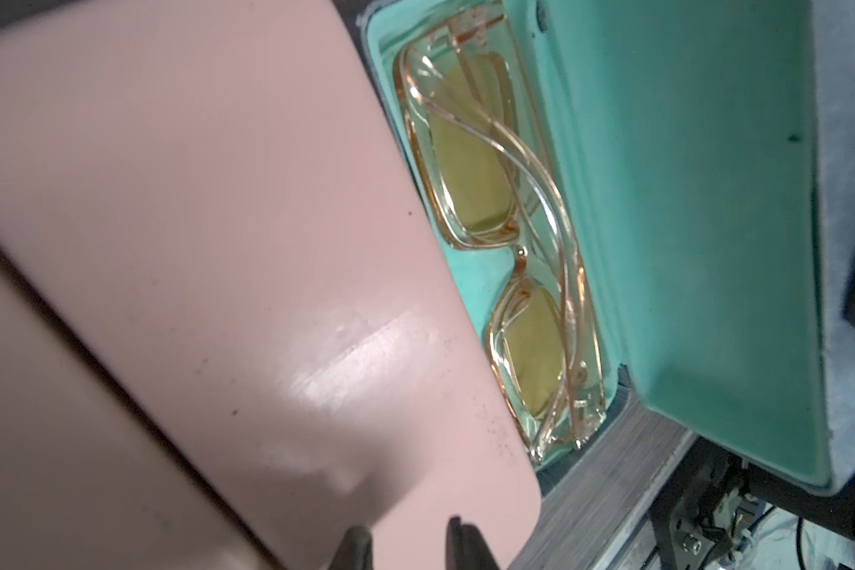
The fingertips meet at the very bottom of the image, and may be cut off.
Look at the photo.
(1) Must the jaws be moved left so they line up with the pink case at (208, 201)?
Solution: yes
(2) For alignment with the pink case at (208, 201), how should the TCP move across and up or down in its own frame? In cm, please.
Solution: 3.3 cm to the left / 7.0 cm up
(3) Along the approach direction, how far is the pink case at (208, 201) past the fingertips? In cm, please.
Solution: 1.0 cm
